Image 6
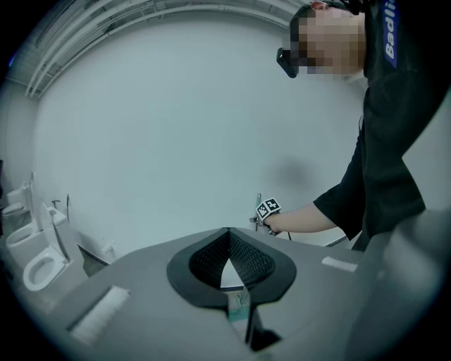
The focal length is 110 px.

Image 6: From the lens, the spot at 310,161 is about 0.656 m away.
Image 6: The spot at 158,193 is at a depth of 0.561 m.
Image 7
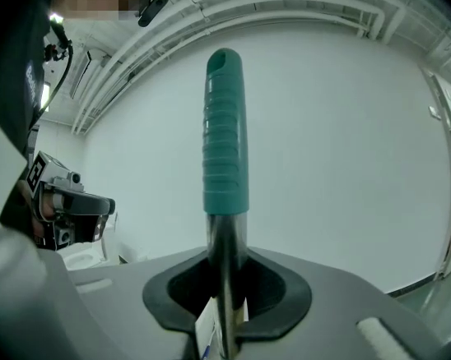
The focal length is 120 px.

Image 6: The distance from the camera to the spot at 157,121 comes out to 0.506 m.
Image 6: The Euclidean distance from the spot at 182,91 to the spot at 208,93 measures 0.157 m.
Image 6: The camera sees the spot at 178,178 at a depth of 0.567 m.
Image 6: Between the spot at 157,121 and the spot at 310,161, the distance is 1.046 m.
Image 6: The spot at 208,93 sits 0.519 m from the camera.
